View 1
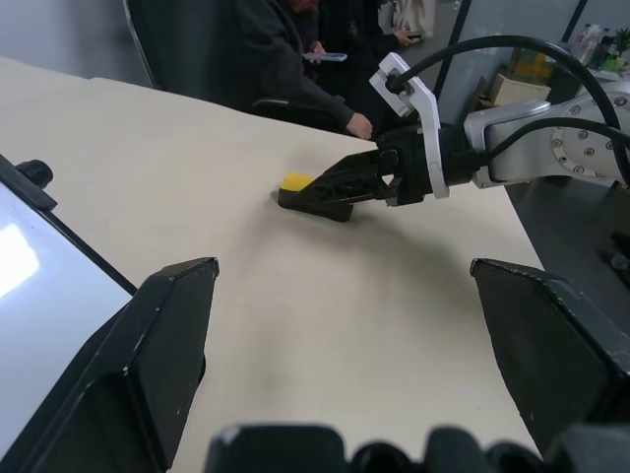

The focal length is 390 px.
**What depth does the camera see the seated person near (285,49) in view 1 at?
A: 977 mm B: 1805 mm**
A

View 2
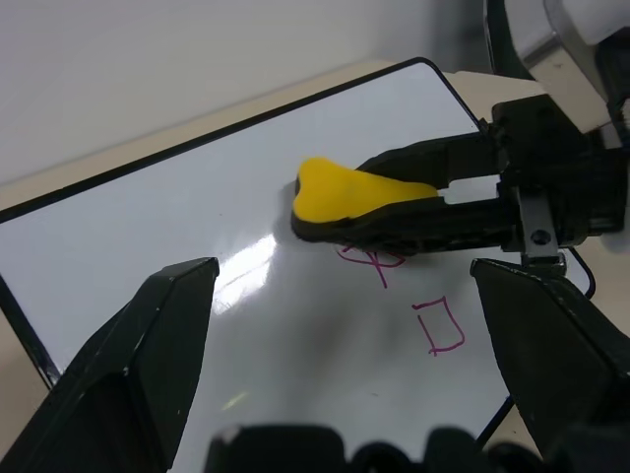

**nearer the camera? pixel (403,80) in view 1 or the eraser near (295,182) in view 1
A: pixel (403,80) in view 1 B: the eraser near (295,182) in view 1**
A

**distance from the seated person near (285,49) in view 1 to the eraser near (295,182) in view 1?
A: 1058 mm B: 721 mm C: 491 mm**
B

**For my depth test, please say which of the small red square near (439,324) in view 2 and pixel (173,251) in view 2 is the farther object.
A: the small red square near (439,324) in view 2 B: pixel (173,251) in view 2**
A

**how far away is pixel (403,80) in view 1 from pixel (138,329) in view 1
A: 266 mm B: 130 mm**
A

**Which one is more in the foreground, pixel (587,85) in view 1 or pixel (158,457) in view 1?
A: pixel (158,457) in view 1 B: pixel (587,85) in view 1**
A

